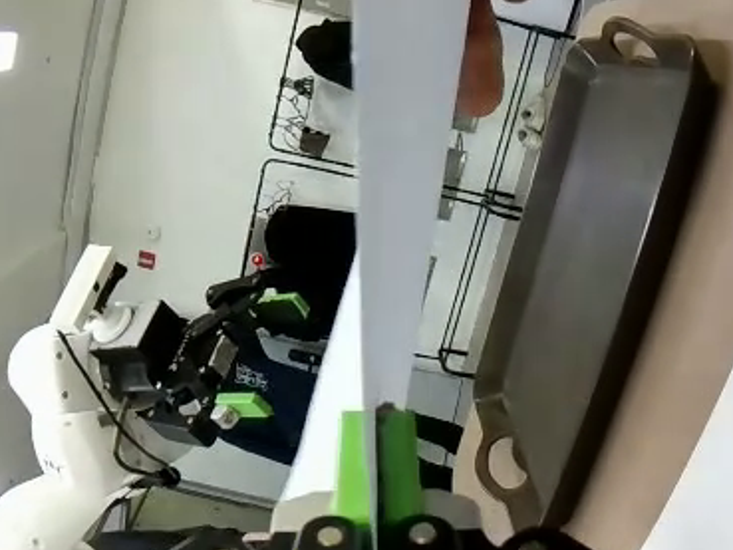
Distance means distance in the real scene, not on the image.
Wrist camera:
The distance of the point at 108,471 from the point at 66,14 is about 3.57 m.
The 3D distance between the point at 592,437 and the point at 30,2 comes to 3.47 m.
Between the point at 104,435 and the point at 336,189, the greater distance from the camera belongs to the point at 336,189.
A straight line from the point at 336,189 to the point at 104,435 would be 3.94 m long.
